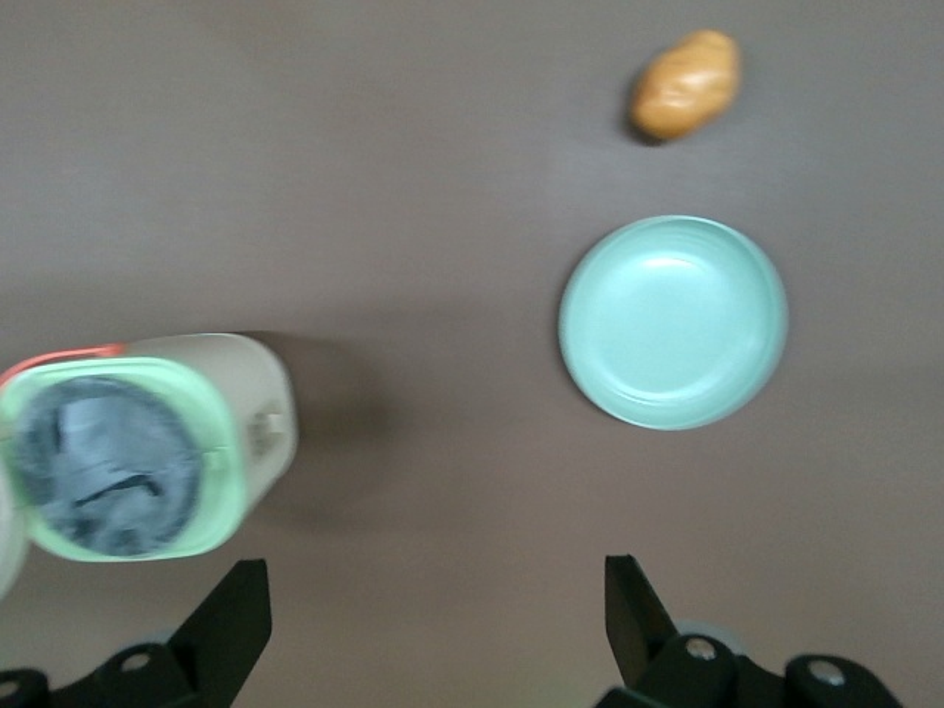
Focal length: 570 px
From this photo, how wide is the green plate? Answer in metres.
Around 0.210 meters.

what is distance of the green plate to the camera
Answer in metres.
Around 0.534 meters.

